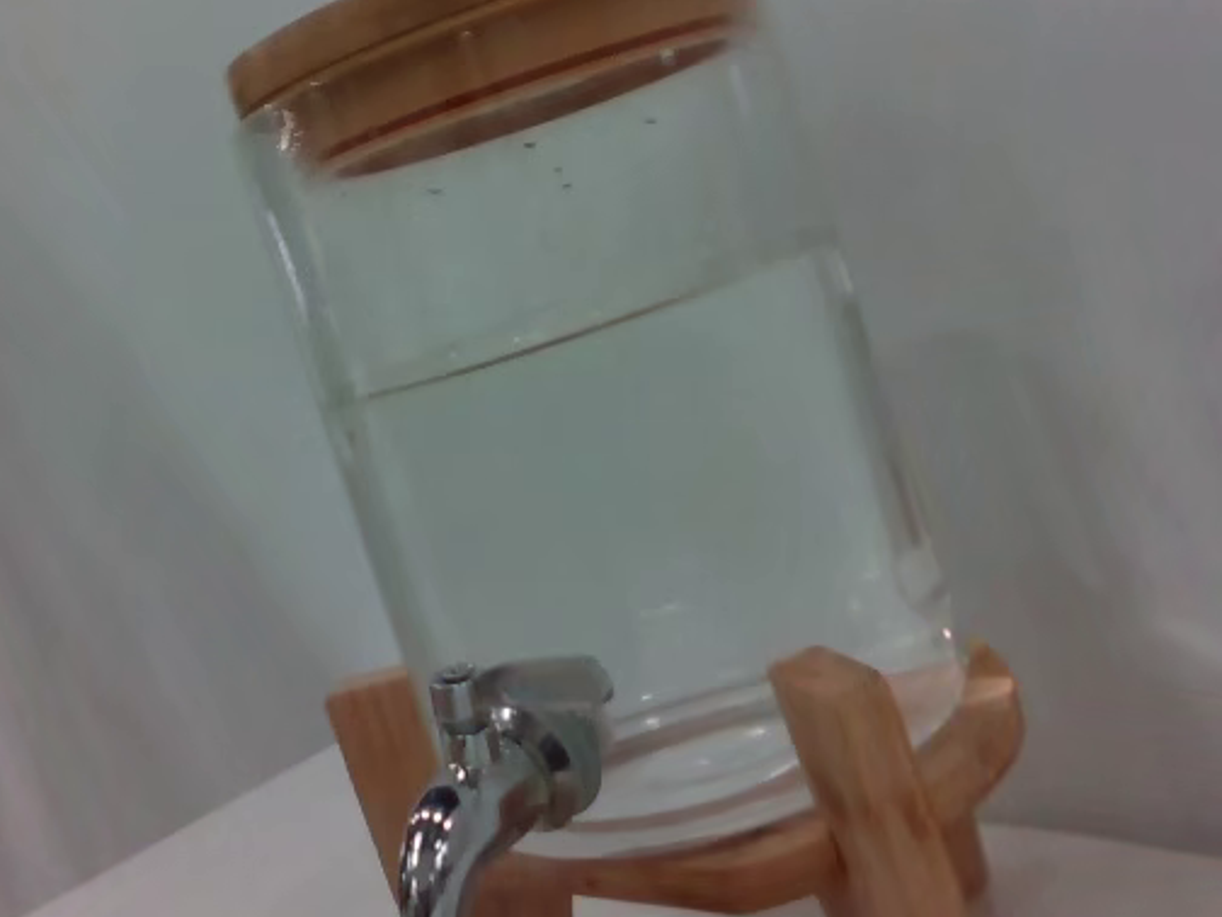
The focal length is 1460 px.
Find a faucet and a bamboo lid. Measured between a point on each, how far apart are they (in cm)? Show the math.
Faucet: at (490, 767), depth ≈ 34.7 cm
Bamboo lid: at (505, 1), depth ≈ 31.9 cm
Gap in the image plane ≈ 17.4 cm
Depth gap = 34.7 - 31.9 = 2.8 cm
Distance = √(gap in the image plane² + depth gap²) = √(17.4² + 2.8²) = 17.6 cm
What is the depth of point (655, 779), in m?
0.356
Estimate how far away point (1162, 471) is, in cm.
46.3
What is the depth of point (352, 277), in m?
0.359
